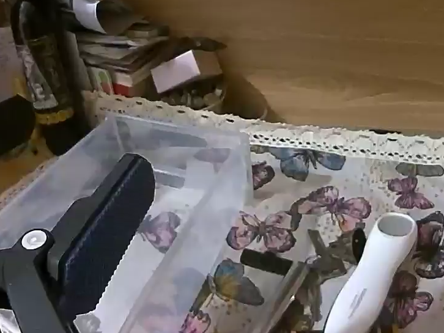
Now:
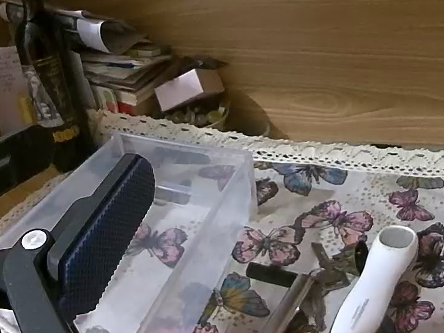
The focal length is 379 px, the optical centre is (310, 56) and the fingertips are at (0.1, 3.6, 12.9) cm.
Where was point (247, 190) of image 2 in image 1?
[243, 175]
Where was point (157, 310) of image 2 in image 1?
[148, 295]
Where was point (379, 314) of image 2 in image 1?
[377, 304]
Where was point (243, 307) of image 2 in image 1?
[237, 294]
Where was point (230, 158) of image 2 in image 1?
[227, 141]
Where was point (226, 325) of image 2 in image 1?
[219, 313]
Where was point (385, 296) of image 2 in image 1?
[383, 286]
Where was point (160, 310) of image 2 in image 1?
[151, 295]
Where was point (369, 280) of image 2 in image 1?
[366, 269]
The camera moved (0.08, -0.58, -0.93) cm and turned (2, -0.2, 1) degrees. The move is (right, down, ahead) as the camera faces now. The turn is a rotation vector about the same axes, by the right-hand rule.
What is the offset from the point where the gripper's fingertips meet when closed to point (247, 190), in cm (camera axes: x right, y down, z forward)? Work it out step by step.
In image 1: (243, 175)
Lens distortion: small
Corrected for the turn = (243, 175) rotated by (-2, 0.2, -1) degrees = (246, 191)
Parallax in x = 246 − 247 = -1 px, too small to triangulate
Depth by eye ≈ 34.3 cm
Right of the camera ≈ -6.0 cm
Down from the camera ≈ 12.9 cm
From the fingertips = (right, down, depth) − fingertips = (-6.0, 12.9, 34.3) − (0.1, 3.6, 12.9) = (-6.1, 9.3, 21.4) cm
Between the fingers? no
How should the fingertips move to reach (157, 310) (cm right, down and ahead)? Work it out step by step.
In image 1: (148, 295)
Lens distortion: too large to triangulate
Depth by eye ≈ 17.4 cm
Right of the camera ≈ -9.1 cm
Down from the camera ≈ 15.1 cm
From the fingertips = (right, down, depth) − fingertips = (-9.1, 15.1, 17.4) − (0.1, 3.6, 12.9) = (-9.2, 11.5, 4.5) cm
Between the fingers? no
